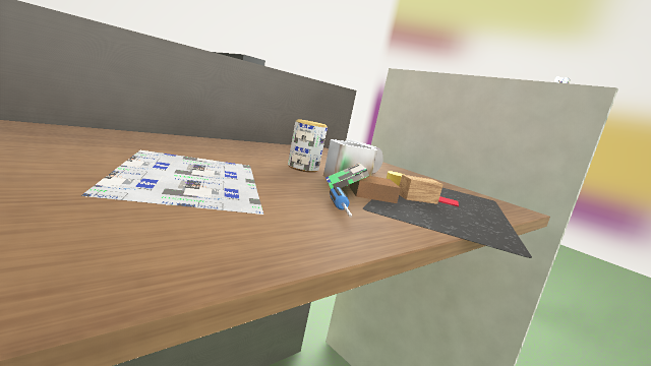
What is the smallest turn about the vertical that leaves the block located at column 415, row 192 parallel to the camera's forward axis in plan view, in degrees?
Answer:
73
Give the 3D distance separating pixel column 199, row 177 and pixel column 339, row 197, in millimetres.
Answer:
231
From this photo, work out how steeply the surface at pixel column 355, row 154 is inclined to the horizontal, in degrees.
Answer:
90
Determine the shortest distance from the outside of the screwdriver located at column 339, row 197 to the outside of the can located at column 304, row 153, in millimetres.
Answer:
191
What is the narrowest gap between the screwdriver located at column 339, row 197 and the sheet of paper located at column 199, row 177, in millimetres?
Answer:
117
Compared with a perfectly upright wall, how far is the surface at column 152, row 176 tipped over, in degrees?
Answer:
90
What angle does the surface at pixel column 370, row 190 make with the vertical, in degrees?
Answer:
0
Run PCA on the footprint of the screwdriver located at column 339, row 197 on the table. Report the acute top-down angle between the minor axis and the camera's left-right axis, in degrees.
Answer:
11
